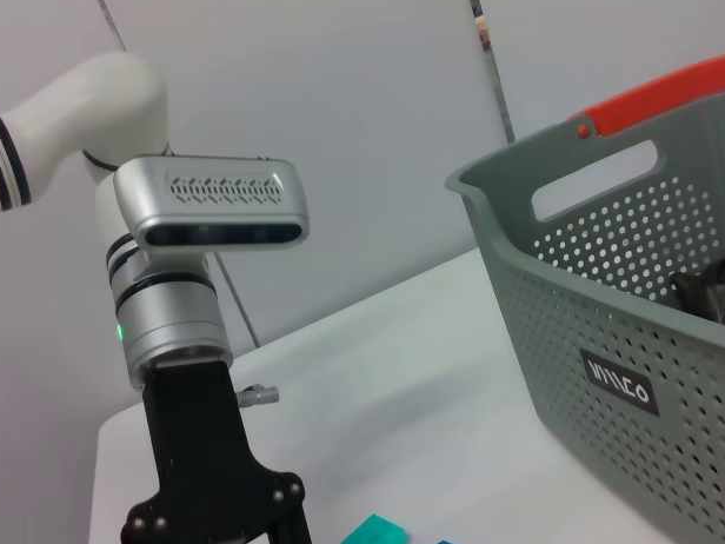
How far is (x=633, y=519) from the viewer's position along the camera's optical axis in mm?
405

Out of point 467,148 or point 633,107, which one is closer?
point 633,107

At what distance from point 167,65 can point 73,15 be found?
0.338ft

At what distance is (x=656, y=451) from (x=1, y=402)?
752 mm

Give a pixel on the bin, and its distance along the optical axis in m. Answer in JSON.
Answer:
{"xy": [619, 305], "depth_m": 0.314}

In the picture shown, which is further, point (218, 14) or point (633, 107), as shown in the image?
point (218, 14)

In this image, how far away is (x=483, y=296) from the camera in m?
0.76

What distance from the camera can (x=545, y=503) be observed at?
0.44 meters

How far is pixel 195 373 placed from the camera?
37.5 cm

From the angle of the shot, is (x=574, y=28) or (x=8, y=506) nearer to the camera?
(x=574, y=28)

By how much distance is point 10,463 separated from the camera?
865 millimetres

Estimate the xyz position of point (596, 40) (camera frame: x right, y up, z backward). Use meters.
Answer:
(0.237, 0.234, -0.729)

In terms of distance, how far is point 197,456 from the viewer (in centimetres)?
34.2

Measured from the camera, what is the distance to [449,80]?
86.8 cm

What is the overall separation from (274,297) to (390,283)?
15.0 centimetres

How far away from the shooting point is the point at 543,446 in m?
0.49

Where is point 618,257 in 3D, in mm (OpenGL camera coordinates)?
(193, 11, -540)

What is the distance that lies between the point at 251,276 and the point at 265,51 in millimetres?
264
